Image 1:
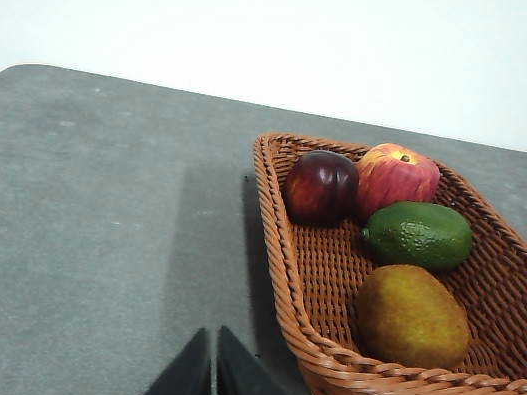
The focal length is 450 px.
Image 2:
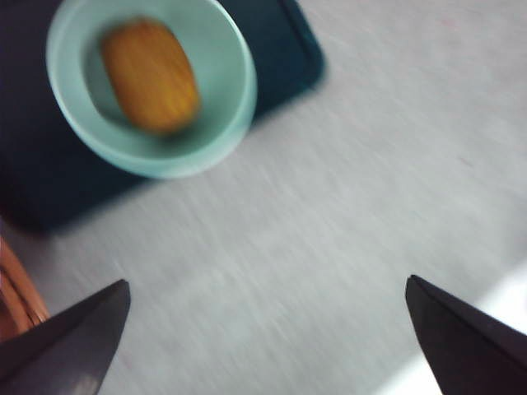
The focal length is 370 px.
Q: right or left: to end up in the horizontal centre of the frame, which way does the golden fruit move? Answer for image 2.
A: right
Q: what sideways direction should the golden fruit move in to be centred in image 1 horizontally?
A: left
